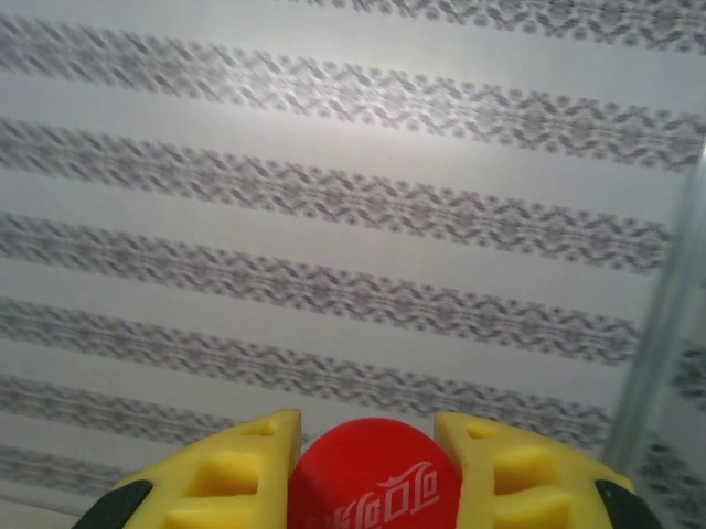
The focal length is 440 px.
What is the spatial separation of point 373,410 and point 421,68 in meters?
0.484

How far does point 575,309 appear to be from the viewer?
23.32 inches

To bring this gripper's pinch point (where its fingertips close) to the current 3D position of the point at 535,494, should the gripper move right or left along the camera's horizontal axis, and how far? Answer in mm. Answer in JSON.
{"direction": "right", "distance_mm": 25}

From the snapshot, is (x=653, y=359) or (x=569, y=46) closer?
(x=569, y=46)

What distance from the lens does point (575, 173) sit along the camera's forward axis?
0.555m

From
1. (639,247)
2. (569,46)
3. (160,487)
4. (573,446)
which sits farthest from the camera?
(573,446)

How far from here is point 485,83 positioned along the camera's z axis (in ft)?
1.783

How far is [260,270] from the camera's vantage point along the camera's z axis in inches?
24.57

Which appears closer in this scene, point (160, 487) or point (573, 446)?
point (160, 487)

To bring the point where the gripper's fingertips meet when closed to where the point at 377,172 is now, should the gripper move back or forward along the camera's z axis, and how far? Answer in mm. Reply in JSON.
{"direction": "forward", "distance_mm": 487}

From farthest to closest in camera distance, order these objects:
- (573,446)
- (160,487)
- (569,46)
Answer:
1. (573,446)
2. (569,46)
3. (160,487)

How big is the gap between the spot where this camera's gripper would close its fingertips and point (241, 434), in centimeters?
2.6

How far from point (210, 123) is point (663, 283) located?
0.643 m

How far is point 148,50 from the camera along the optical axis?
571mm

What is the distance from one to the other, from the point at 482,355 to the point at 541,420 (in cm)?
13.5

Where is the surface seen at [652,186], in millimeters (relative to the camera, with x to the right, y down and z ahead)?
(383, -105, 549)

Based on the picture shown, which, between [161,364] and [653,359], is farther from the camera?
[161,364]

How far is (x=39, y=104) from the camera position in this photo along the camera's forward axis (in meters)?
0.598

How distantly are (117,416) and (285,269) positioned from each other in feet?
1.246

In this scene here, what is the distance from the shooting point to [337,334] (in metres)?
0.635

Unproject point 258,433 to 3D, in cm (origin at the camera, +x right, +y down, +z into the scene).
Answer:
(-1.8, 3.1, 8.1)

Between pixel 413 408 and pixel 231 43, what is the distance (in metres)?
0.568

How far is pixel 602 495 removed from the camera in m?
0.061

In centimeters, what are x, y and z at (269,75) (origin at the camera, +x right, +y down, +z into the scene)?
(-10.9, -25.4, 56.6)

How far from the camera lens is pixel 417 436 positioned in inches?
3.00

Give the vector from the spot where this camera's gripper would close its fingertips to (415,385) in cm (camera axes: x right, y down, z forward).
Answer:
(9.1, 13.6, 54.7)

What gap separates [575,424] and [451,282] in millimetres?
283
